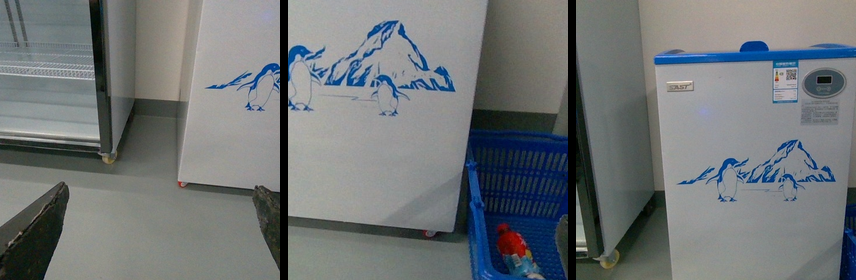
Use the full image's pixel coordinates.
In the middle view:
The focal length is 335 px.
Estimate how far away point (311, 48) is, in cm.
59.8
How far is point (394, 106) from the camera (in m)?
0.636
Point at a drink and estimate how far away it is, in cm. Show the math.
Location: (513, 250)
Edge pixels: (503, 260), (529, 248)
Span in pixels = sqrt((529 - 503)^2 + (260 - 248)^2) = 29 px
Real span ≈ 6.2 cm
Depth = focal length * real span / span in pixels = 335 * 6.2 / 29 = 71.6 cm
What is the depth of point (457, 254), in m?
0.810
